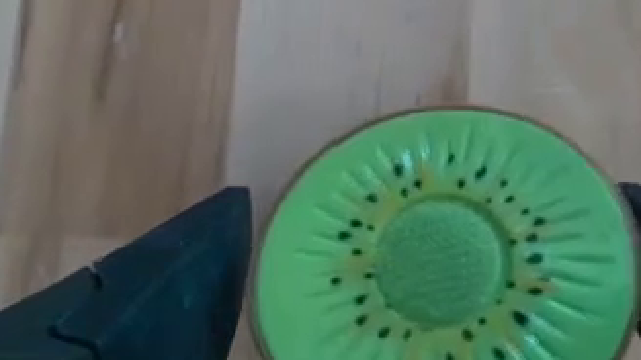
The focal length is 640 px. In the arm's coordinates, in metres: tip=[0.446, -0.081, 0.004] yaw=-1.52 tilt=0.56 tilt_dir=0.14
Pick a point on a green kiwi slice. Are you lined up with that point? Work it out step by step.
Green kiwi slice: at (448, 276)
Where the gripper would land: (440, 205)
Error right in the image ≈ 0.000 m
Error up in the image ≈ -0.009 m
Image right, in the arm's axes = (cos(yaw), sin(yaw)) = (cos(-1.52), sin(-1.52)) = (0.051, -0.999)
Image up, in the arm's axes = (-sin(yaw), cos(yaw)) = (0.999, 0.051)
Move = error right * image right + error up * image up = 0.000 * (0.051, -0.999) + (-0.009) * (0.999, 0.051) = (-0.009, 0.000) m
New position = tip + move = (0.446, -0.081) + (-0.009, 0.000) = (0.437, -0.081) m
Length of the move = sqrt((-0.009)^2 + 0.000^2) = 0.009 m
Lined up (within 0.02 m)? 0.009 < 0.02, so yes
